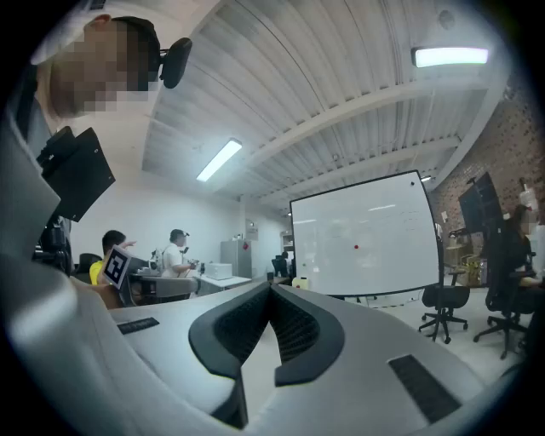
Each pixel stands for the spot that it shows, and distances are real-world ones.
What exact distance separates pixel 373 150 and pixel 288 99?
7.966ft

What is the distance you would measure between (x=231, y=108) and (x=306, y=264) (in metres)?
2.406

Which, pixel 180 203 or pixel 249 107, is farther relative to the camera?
pixel 180 203

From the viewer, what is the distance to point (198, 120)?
5.658 ft

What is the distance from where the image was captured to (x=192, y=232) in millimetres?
3061

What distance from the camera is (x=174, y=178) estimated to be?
2926 millimetres

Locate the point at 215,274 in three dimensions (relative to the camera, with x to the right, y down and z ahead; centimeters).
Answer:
(-110.8, 123.3, 236.7)

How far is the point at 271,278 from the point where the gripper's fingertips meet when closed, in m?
2.696

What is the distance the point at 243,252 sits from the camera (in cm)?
334.2

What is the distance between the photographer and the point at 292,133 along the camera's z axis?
2.032m

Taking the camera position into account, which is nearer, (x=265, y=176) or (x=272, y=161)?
(x=272, y=161)

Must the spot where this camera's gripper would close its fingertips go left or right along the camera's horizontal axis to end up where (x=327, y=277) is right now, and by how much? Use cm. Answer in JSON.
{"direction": "right", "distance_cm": 55.8}

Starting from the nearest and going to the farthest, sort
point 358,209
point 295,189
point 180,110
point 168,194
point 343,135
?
point 358,209
point 180,110
point 343,135
point 168,194
point 295,189

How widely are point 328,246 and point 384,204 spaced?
0.672m

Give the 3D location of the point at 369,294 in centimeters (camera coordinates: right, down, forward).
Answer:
(87.2, 71.0, 86.5)

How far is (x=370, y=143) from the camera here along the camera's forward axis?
7.440ft

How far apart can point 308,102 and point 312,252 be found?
2133 mm

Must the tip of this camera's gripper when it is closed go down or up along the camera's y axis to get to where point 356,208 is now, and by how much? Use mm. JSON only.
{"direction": "up", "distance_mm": 109}

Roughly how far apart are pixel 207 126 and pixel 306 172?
2669 mm

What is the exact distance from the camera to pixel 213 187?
3680 mm

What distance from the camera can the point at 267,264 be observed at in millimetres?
4698

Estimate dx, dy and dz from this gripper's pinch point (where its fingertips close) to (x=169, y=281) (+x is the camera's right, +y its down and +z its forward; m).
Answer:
(-0.200, 0.085, 0.099)

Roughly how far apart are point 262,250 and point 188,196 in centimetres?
308.1

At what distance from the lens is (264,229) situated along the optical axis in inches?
198.01

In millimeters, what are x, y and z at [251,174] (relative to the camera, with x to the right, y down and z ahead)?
(-521, -1105, 3466)

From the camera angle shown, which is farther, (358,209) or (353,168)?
(353,168)

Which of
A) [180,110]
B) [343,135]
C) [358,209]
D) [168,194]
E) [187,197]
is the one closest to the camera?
[358,209]
